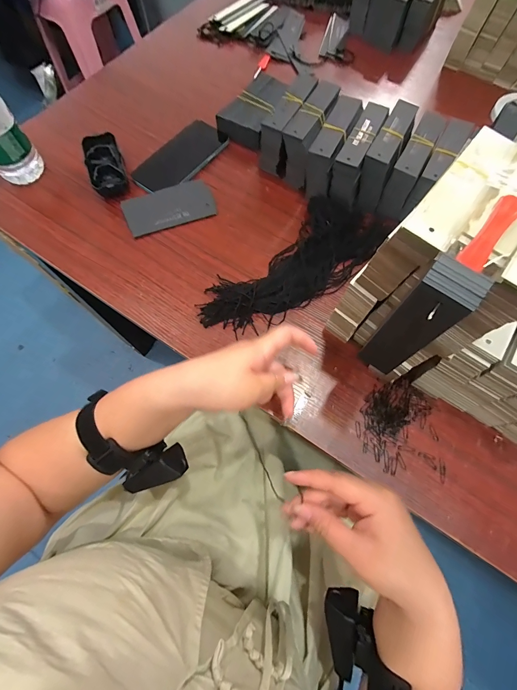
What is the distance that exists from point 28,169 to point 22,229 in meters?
0.094

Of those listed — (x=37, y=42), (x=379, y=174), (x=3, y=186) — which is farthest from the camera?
(x=37, y=42)

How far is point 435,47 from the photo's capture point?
632 mm

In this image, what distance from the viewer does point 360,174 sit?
1.370ft

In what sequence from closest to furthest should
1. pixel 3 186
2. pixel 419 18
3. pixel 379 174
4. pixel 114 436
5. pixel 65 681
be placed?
pixel 65 681 → pixel 114 436 → pixel 379 174 → pixel 3 186 → pixel 419 18

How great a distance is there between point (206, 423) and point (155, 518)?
0.164 metres

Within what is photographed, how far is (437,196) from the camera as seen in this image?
0.215 meters

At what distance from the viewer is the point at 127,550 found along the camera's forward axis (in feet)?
0.882

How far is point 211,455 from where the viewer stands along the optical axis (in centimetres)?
46.9

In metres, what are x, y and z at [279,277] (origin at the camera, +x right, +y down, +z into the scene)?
(0.027, -0.089, 0.411)

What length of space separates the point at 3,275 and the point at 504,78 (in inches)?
68.77

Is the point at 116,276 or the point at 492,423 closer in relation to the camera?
the point at 492,423

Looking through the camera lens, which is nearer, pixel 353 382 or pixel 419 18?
pixel 353 382

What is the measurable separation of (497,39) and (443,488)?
74.0 cm

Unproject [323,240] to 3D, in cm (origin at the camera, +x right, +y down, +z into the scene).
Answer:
(8.8, -14.3, 42.4)

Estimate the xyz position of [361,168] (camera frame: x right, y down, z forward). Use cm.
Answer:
(13.7, -23.5, 41.4)

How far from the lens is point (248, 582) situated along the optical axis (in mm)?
349

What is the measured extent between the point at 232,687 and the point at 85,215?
1.759 feet

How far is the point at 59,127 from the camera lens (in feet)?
1.666

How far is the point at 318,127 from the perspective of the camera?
0.426 meters

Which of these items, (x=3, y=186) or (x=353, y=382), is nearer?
(x=353, y=382)

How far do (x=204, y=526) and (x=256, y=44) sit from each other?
84.8 cm

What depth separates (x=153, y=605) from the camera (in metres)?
0.217
